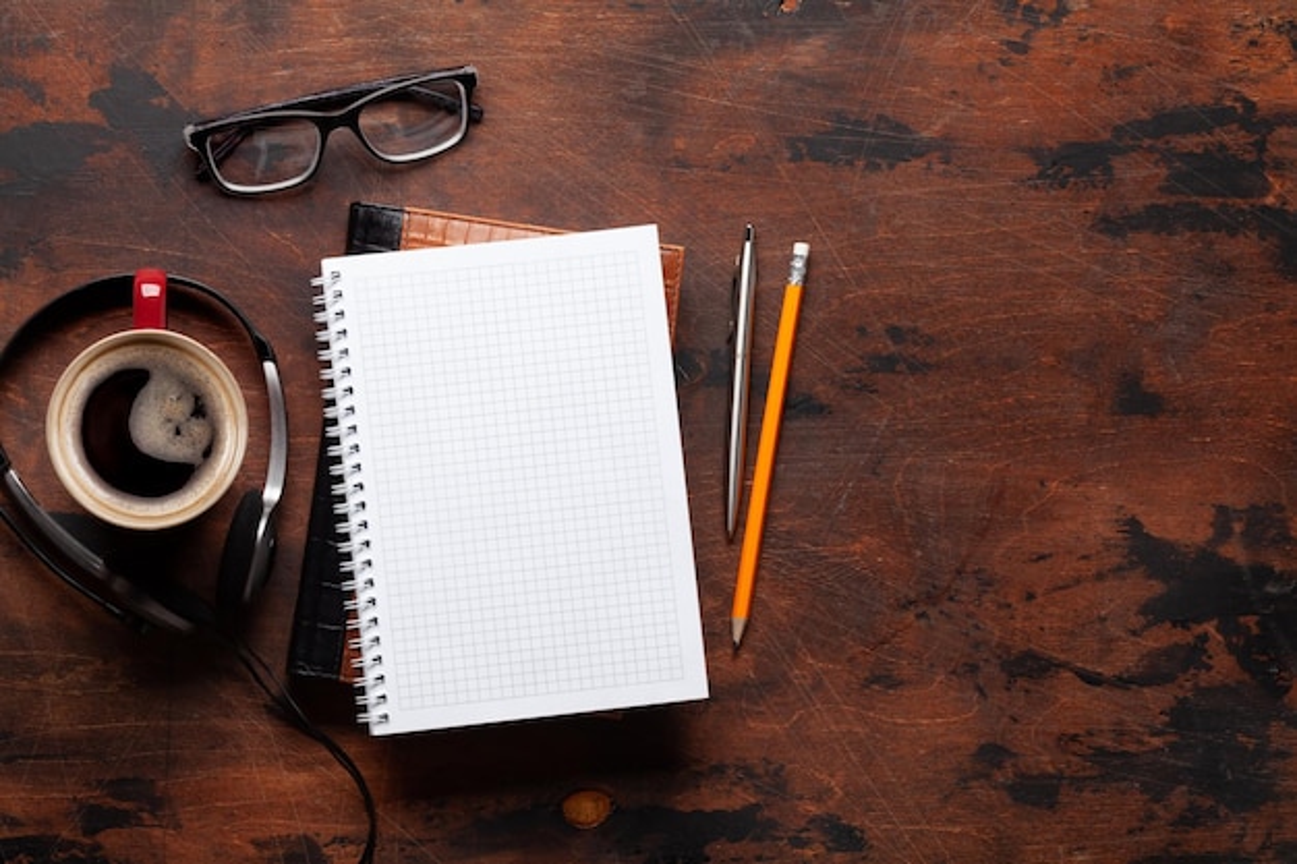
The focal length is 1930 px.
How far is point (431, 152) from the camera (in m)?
0.875
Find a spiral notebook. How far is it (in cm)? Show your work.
Position in the image: (512, 479)
Edges: (483, 247), (537, 715)
Apparent span = sqrt((537 - 483)^2 + (715 - 247)^2) = 471 px
Actual span: about 21.1 cm
Distance from the camera = focal length * actual span / apparent span = 1930 * 21.1 / 471 = 86.5 cm
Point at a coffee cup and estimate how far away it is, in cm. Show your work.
Position in the image: (148, 421)
Edges: (143, 529), (150, 270)
Apparent span = sqrt((150 - 143)^2 + (529 - 270)^2) = 259 px
Actual span: about 11.1 cm
Distance from the camera = focal length * actual span / apparent span = 1930 * 11.1 / 259 = 82.7 cm
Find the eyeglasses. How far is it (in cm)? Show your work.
Position in the image: (318, 114)
Edges: (202, 158), (471, 100)
Apparent span = sqrt((471 - 202)^2 + (158 - 100)^2) = 275 px
Actual span: about 12.5 cm
Distance from the camera = focal length * actual span / apparent span = 1930 * 12.5 / 275 = 87.7 cm
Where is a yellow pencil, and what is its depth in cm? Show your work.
Position in the image: (767, 442)
Edges: (734, 645), (800, 243)
Apparent span = sqrt((800 - 734)^2 + (645 - 243)^2) = 407 px
Actual span: about 18.4 cm
Distance from the camera = focal length * actual span / apparent span = 1930 * 18.4 / 407 = 87.3 cm
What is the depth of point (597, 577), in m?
0.862
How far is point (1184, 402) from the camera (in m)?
0.884
